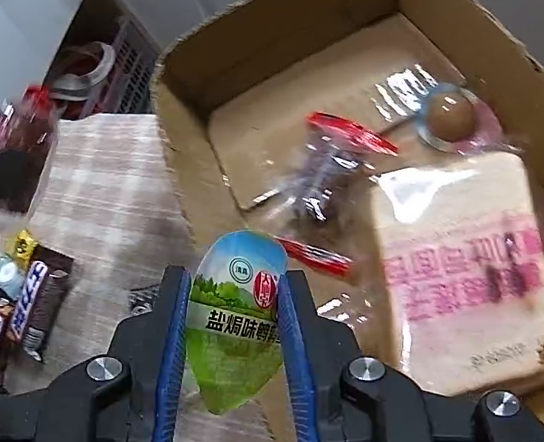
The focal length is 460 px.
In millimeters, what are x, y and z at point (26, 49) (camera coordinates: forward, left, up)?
(532, 339, 232)

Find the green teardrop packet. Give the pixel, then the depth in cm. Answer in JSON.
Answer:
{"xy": [236, 319], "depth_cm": 11.3}

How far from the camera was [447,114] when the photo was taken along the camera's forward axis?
229mm

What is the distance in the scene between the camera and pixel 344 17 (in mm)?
270

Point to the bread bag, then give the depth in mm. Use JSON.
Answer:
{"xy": [462, 277], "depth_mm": 180}

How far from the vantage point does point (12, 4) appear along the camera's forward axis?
491 mm

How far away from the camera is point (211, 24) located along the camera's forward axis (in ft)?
0.786

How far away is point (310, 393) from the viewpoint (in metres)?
0.078

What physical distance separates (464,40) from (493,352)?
0.163 meters

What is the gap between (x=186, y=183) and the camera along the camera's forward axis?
219 mm

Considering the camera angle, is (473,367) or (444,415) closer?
(444,415)

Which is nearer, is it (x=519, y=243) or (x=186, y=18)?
(x=519, y=243)

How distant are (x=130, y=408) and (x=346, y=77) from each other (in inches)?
9.52

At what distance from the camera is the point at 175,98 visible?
10.16 inches

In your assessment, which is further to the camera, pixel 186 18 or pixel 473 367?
pixel 186 18

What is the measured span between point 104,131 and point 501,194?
272mm

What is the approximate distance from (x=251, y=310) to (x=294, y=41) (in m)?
0.211

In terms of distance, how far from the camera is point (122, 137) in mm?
314

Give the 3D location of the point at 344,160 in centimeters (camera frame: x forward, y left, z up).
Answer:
(22.4, -3.6, 3.0)
